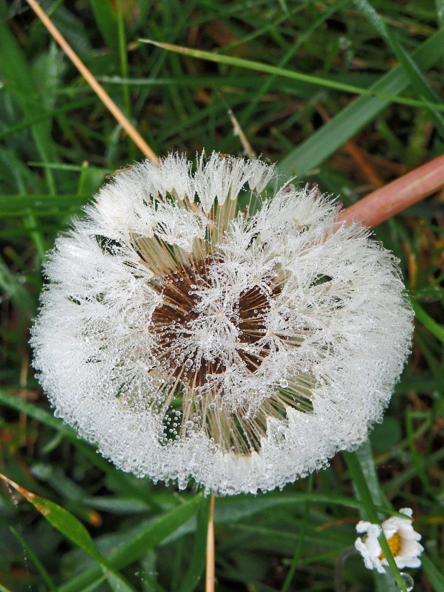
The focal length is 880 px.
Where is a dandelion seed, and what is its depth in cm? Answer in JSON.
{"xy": [218, 325], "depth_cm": 9.7}
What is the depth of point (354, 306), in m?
0.097
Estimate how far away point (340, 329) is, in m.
0.096
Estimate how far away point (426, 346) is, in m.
0.132
